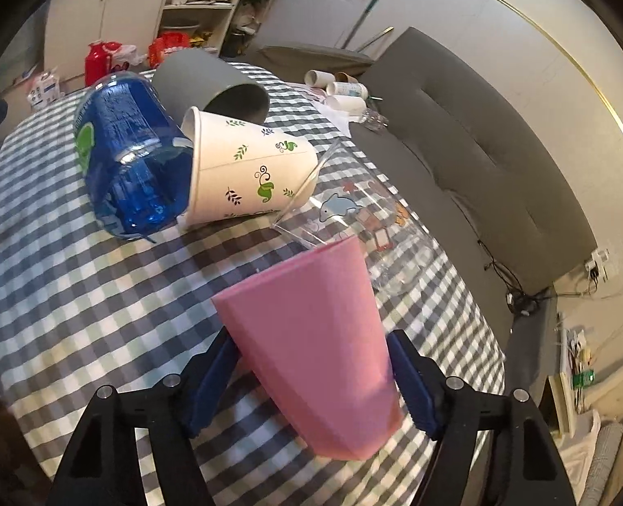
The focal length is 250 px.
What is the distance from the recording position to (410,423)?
0.15 meters

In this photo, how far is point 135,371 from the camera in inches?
3.85

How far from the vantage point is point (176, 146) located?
100 mm

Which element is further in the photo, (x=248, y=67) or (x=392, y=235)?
(x=248, y=67)

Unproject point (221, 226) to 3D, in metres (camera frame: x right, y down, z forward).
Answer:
(-0.060, -0.018, 0.161)

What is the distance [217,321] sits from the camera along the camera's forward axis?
132 mm

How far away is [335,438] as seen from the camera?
83 millimetres

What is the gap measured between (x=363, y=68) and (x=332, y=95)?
0.34 m

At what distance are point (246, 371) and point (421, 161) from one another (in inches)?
38.49

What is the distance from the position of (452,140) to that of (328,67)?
0.56 m

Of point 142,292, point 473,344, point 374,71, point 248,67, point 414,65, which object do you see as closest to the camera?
point 142,292

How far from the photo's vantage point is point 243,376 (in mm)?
123

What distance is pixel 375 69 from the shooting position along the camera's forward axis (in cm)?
85.8

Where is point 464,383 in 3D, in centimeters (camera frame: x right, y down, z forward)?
(5.3, 4.5, 6.7)

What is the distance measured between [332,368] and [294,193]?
0.11m

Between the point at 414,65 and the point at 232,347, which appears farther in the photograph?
the point at 414,65

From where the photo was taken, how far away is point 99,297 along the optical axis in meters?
0.10

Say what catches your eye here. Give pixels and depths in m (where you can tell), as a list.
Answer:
- pink faceted cup (318,350): 0.081 m
- checked tablecloth (90,301)
- clear plastic cup (367,232)
